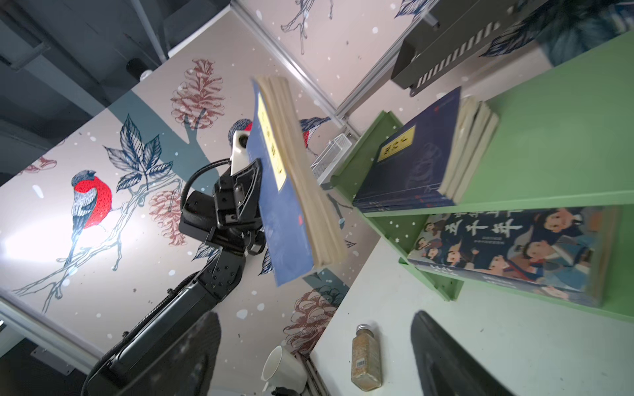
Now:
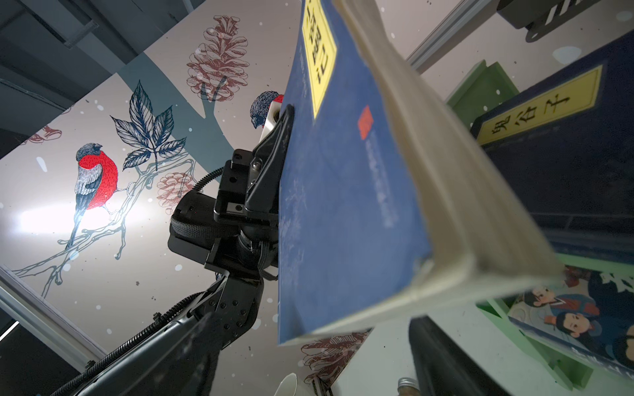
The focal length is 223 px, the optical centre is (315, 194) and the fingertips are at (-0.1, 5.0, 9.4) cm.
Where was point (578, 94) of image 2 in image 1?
[408, 137]
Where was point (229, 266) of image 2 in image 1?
[222, 244]
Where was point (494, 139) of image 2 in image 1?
[384, 157]
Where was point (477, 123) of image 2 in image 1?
[380, 147]
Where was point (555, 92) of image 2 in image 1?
[404, 135]
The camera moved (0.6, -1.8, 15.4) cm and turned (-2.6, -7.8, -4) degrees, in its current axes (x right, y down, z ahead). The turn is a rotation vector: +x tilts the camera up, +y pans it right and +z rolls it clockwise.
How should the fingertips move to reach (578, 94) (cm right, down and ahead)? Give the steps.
In image 1: (408, 137)
Lens distortion: small
Corrected for the turn = (408, 137) rotated by (2.6, 7.8, 4) degrees = (452, 130)
Shift in x = 452 - 578 = -126 px
Pixels from centre = 452 - 315 = 137 px
Depth = (focal length * move right - pixels from centre * move ahead) / shift = (223 * 0.6 - 137 * 15.4) / (-126) = (133.8 - 2109.8) / (-126) = -1976 / (-126) = 15.7 cm
Right of the camera: about 18.5 cm
Down from the camera: about -6.6 cm
Offset = (right, down, depth) - fingertips = (18.5, -6.6, 15.7) - (-0.1, 5.0, 9.4) = (18.6, -11.6, 6.3) cm
Between the fingers? no
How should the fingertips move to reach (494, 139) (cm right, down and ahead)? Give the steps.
In image 1: (384, 157)
Lens distortion: small
Corrected for the turn = (384, 157) rotated by (2.6, 7.8, 4) degrees = (423, 151)
Shift in x = 423 - 494 = -71 px
Pixels from centre = 423 - 315 = 108 px
Depth = (focal length * move right - pixels from centre * move ahead) / shift = (223 * 0.6 - 108 * 15.4) / (-71) = (133.8 - 1663.2) / (-71) = -1529.4 / (-71) = 21.5 cm
Right of the camera: about 17.3 cm
Down from the camera: about -5.0 cm
Offset = (right, down, depth) - fingertips = (17.3, -5.0, 21.5) - (-0.1, 5.0, 9.4) = (17.4, -10.0, 12.1) cm
Between the fingers? no
